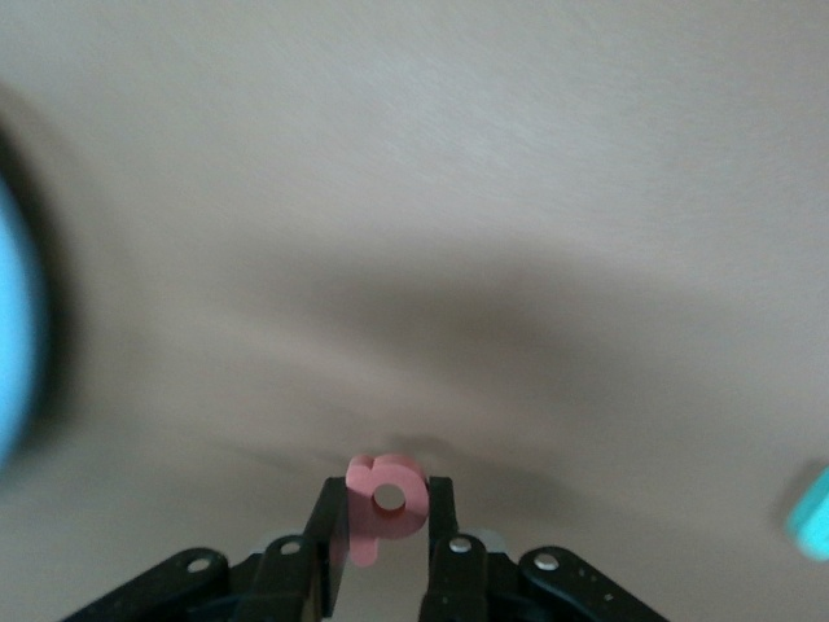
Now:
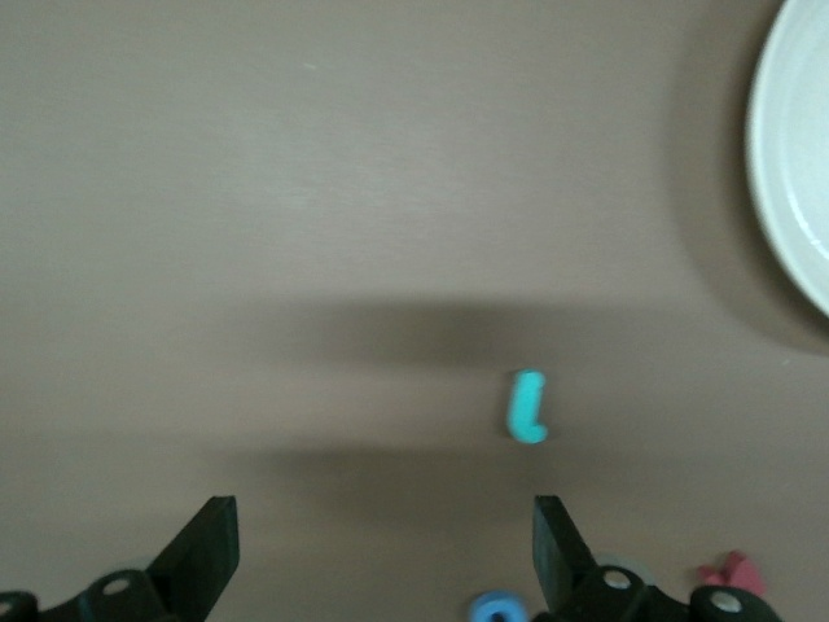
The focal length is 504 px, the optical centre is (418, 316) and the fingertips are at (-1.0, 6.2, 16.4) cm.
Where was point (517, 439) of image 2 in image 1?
[802, 550]
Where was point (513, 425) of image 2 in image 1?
[806, 533]
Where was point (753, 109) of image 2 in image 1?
out of view
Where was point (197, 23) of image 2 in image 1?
out of view
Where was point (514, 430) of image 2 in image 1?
[806, 540]
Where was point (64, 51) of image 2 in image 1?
out of view
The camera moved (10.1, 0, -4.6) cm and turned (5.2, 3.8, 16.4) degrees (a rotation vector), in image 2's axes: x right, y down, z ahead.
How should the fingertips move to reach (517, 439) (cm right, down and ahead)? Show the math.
Same point in image 1: (802, 550)
Lens distortion: small
Without the rotation = (802, 550) rotated by (-5.2, -3.8, -16.4) degrees = (819, 480)
Shift in x = 819 - 517 = 302 px
Pixels from centre = 819 - 418 = 401 px
Depth = (focal length * move right - pixels from centre * move ahead) / shift = (504 * 10.1 - 401 * (-4.6)) / 302 = (5090.4 - (-1844.6)) / 302 = 6935 / 302 = 23.0 cm
Right of the camera = (x - centre x) * depth / focal length = (517 - 418) * 23.0 / 504 = 4.5 cm
Down from the camera = (y - centre y) * depth / focal length = (439 - 316) * 23.0 / 504 = 5.6 cm
From the fingertips = (right, down, depth) - fingertips = (4.5, 5.6, 23.0) - (-1.0, 6.2, 16.4) = (5.5, -0.6, 6.6) cm
Between the fingers? no
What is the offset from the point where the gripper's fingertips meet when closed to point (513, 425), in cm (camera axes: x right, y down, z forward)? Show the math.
Same point in image 1: (806, 533)
Lens distortion: small
Without the rotation = (806, 533) rotated by (-5.2, -3.8, -16.4) degrees = (817, 462)
Shift in x = 817 - 513 = 304 px
Pixels from centre = 817 - 418 = 399 px
Depth = (focal length * move right - pixels from centre * move ahead) / shift = (504 * 10.1 - 399 * (-4.6)) / 304 = (5090.4 - (-1835.4)) / 304 = 6925.8 / 304 = 22.8 cm
Right of the camera = (x - centre x) * depth / focal length = (513 - 418) * 22.8 / 504 = 4.3 cm
Down from the camera = (y - centre y) * depth / focal length = (425 - 316) * 22.8 / 504 = 4.9 cm
From the fingertips = (right, down, depth) - fingertips = (4.3, 4.9, 22.8) - (-1.0, 6.2, 16.4) = (5.3, -1.3, 6.4) cm
Between the fingers? no
